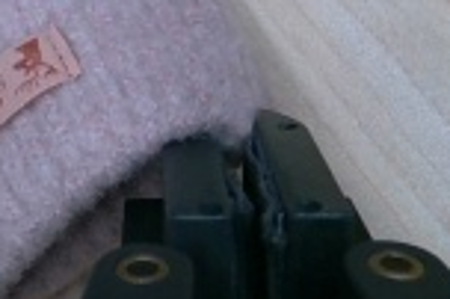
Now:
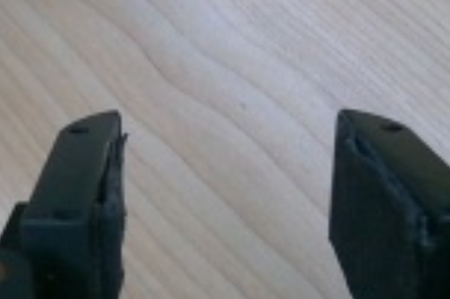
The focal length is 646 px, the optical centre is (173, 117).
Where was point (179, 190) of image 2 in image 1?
[395, 108]
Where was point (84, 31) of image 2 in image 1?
out of view
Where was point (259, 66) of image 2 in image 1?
out of view
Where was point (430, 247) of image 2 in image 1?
on the gripper
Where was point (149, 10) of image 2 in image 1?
out of view
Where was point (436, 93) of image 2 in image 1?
out of view
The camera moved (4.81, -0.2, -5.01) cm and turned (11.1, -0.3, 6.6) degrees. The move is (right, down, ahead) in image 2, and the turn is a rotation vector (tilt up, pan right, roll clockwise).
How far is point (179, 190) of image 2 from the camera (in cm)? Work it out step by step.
Match in image 1: (395, 108)
Lens distortion: small
With the camera's turn undone = (395, 108) rotated by (-11.1, 0.3, -6.6) degrees = (406, 208)
Disparity in x = 406 − 179 = 227 px
Pixels from centre = 406 − 173 = 233 px
Depth = (focal length × move right − pixels from centre × move ahead) ÷ disparity = (646 × 4.81 − 233 × (-5.01)) ÷ 227 = (3107.26 − (-1167.33)) ÷ 227 = 4274.59 ÷ 227 = 18.8 cm
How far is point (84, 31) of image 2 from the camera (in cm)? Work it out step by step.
Match in image 1: out of view, so can't triangulate
Depth by eye ≈ 20.8 cm
